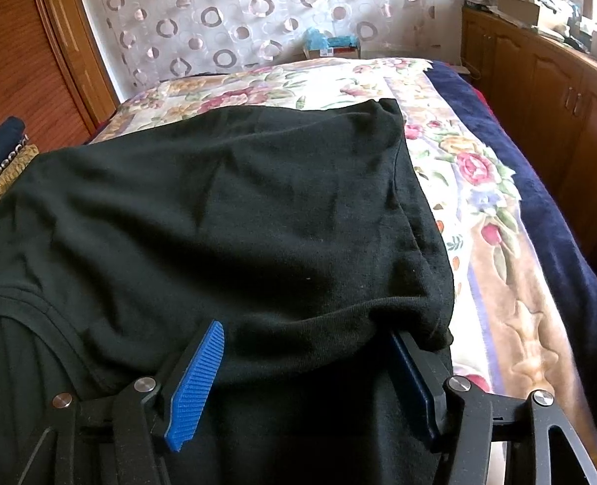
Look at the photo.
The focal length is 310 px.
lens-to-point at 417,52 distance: 1.704 m.
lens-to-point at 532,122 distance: 1.058 m.
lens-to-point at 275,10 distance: 1.579 m.
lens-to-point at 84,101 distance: 1.055 m.
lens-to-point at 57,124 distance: 0.918 m.
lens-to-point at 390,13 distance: 1.531 m.
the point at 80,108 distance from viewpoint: 1.038 m.
